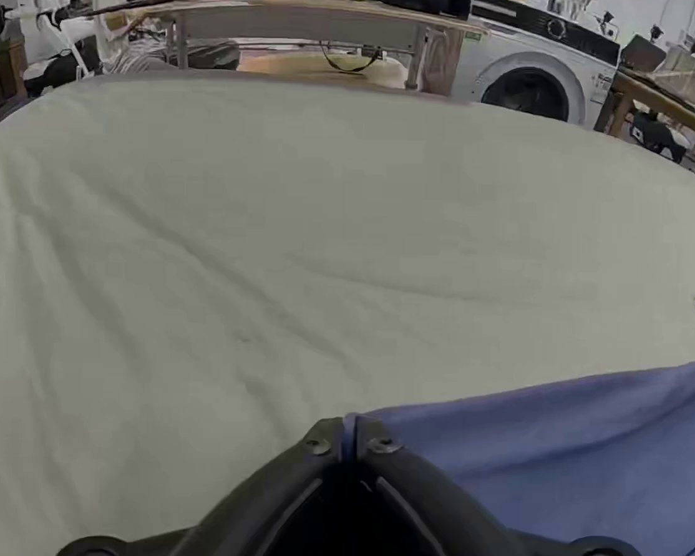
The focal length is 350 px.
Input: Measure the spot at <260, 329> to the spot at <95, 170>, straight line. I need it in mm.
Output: 312 millimeters.
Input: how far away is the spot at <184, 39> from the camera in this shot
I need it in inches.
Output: 34.4 inches.
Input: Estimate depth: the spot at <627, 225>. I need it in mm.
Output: 406 millimeters.
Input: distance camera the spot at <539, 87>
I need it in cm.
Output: 97.8 centimeters.
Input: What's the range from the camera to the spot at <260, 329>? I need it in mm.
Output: 229 millimeters.
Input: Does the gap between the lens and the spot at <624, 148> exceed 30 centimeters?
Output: Yep.
